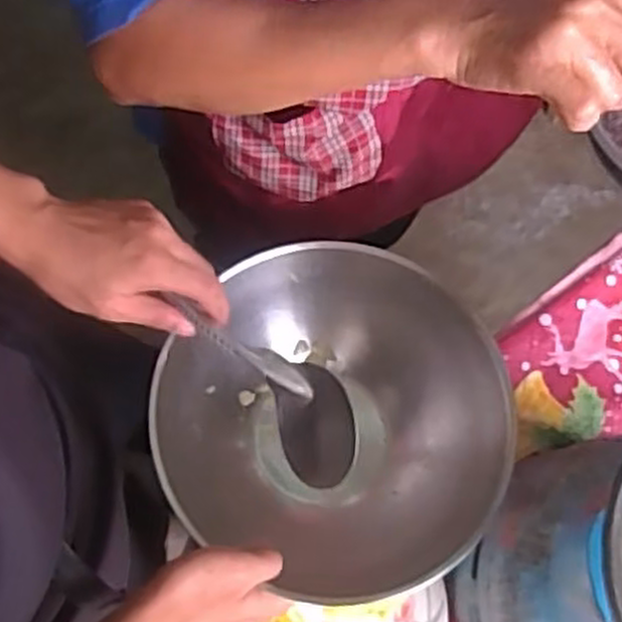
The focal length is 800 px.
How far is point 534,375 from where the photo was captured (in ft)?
2.672

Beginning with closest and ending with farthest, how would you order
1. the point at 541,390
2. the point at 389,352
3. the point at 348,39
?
the point at 348,39 → the point at 389,352 → the point at 541,390

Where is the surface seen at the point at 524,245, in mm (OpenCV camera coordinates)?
(417, -129, 1574)

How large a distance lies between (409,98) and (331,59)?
1.044ft

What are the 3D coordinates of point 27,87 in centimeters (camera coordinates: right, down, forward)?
(-63.4, -50.1, 175.6)

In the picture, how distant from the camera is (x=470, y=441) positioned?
536 mm

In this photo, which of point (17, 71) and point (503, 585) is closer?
point (503, 585)

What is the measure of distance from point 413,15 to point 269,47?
0.083 m

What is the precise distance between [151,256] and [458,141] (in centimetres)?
60.3

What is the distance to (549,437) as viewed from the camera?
2.591 ft

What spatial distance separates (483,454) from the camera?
0.530 m

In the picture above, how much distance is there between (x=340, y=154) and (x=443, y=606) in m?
0.426

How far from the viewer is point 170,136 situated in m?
1.805

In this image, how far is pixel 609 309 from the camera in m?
0.840

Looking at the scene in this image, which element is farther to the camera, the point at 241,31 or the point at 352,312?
the point at 352,312

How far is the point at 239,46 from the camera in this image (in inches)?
18.13

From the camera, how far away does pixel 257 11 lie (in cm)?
45.8

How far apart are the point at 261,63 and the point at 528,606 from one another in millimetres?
431

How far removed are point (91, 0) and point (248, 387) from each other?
0.995 ft

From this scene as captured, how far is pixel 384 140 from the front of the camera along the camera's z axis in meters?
0.779

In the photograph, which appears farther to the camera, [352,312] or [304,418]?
[352,312]

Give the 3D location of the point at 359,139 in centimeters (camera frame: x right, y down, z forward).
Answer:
(4.5, -16.0, 74.3)

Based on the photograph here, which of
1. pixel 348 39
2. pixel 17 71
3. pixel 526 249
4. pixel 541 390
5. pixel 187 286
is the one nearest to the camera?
pixel 348 39
